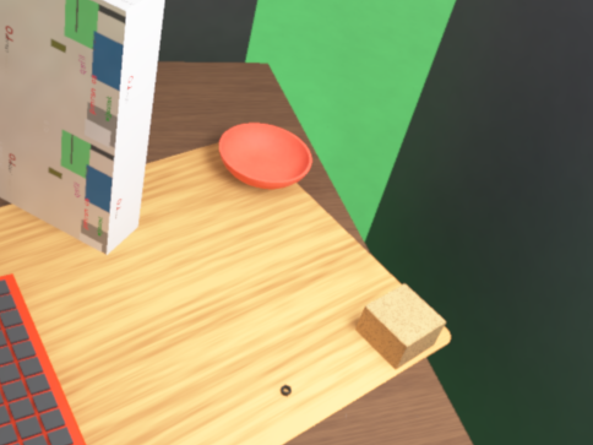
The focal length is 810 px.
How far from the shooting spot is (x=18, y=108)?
2.534ft

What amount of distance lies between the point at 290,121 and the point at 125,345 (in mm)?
434

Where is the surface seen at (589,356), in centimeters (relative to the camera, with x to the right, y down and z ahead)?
(37.2, 17.0, 100.9)

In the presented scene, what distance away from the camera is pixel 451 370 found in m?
1.31

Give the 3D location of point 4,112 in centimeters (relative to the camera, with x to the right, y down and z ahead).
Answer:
(-27.8, -10.5, 78.5)

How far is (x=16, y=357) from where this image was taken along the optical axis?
705 millimetres

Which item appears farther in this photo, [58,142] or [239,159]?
[239,159]

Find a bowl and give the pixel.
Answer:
(265, 156)

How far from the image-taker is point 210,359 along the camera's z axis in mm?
765

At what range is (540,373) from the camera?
3.612ft

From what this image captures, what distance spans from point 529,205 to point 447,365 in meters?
0.35

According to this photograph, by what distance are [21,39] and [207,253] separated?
28.2cm

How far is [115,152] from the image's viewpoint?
0.75 metres

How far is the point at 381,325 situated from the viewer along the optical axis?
0.80m

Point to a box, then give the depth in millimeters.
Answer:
(400, 326), 794 millimeters

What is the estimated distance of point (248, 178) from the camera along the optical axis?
0.93 meters

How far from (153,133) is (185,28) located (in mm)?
285
